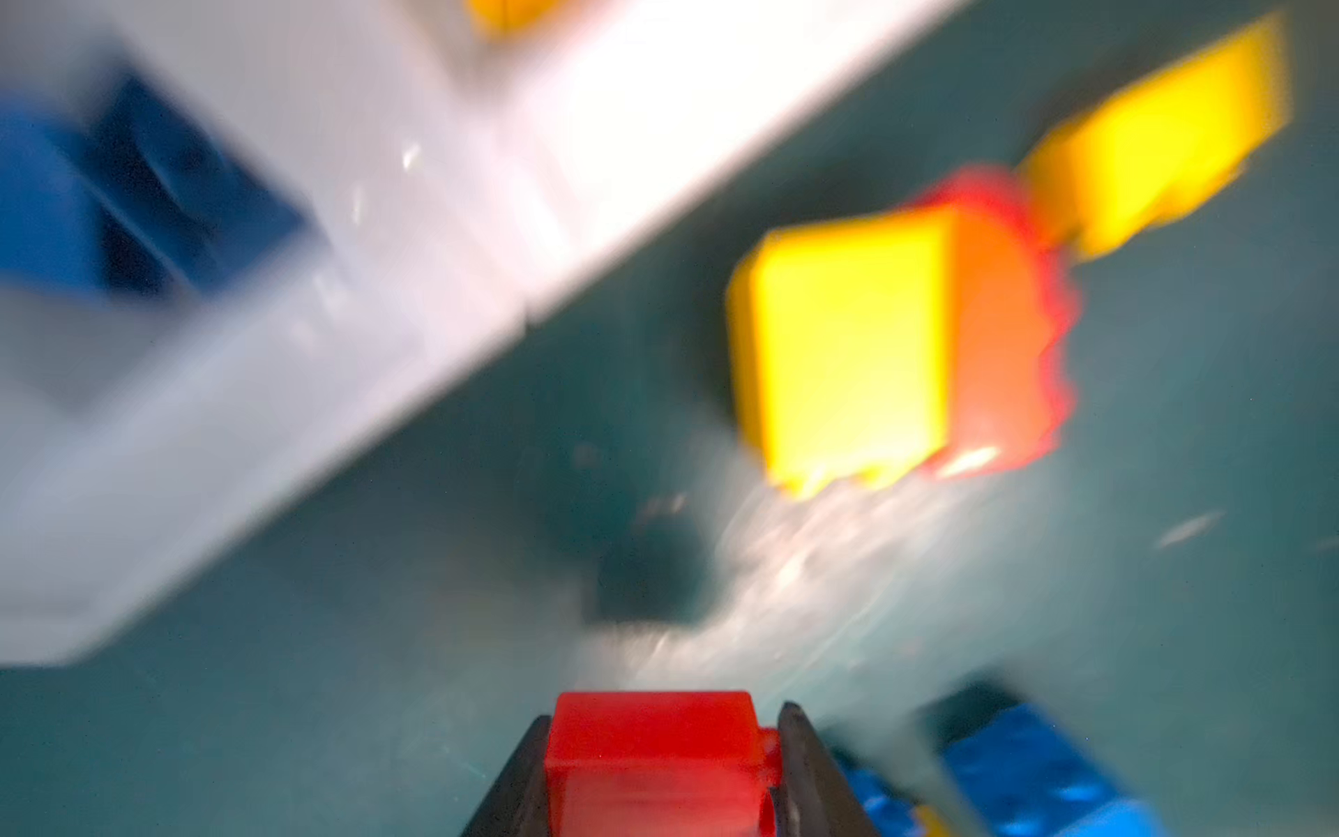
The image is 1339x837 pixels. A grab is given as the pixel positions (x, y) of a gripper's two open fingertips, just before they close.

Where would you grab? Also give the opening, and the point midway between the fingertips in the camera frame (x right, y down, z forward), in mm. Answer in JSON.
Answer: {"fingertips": [[764, 490], [950, 157]], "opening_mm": 80, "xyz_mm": [44, -25, 111]}

